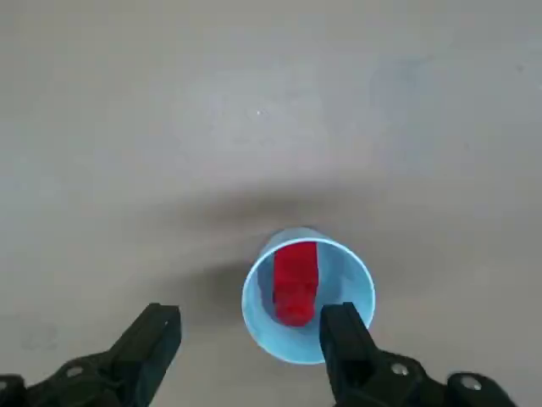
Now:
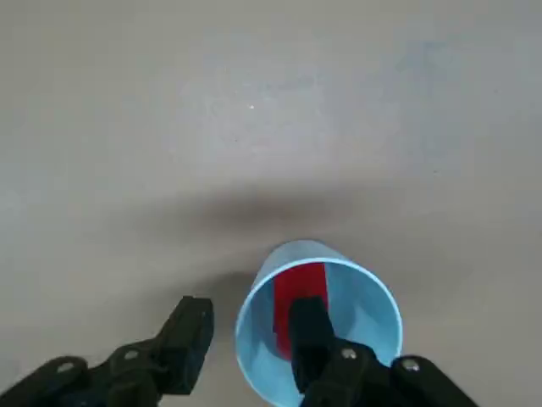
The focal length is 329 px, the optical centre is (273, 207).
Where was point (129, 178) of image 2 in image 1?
[153, 171]
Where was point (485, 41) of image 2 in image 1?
[459, 61]
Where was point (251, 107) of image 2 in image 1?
[258, 113]
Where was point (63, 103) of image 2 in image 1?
[99, 106]
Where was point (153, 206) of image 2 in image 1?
[173, 195]
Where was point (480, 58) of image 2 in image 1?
[454, 74]
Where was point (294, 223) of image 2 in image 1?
[292, 212]
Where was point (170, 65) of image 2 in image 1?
[190, 76]
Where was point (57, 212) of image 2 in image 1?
[91, 199]
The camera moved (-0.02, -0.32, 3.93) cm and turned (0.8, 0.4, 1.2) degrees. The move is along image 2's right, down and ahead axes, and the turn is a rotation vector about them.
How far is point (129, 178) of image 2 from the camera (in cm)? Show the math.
Match in image 1: (153, 171)
Lens distortion: small
With the camera's turn undone = (153, 171) rotated by (-0.8, -0.4, -1.2) degrees = (150, 178)
Shift in x = 150 - 129 = 21 px
Pixels from centre = 150 - 273 = -123 px
Depth = (focal length * move right - pixels from centre * move ahead) / shift = (329 * (-0.02) - (-123) * 3.93) / 21 = (-6.58 - (-483.39)) / 21 = 476.81 / 21 = 22.7 cm
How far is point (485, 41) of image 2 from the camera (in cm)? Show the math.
Match in image 1: (459, 61)
Lens distortion: small
With the camera's turn undone = (459, 61) rotated by (-0.8, -0.4, -1.2) degrees = (452, 63)
Shift in x = 452 - 485 = -33 px
Pixels from centre = 452 - 273 = 179 px
Depth = (focal length * move right - pixels from centre * move ahead) / shift = (329 * (-0.02) - 179 * 3.93) / (-33) = (-6.58 - 703.47) / (-33) = -710.05 / (-33) = 21.5 cm
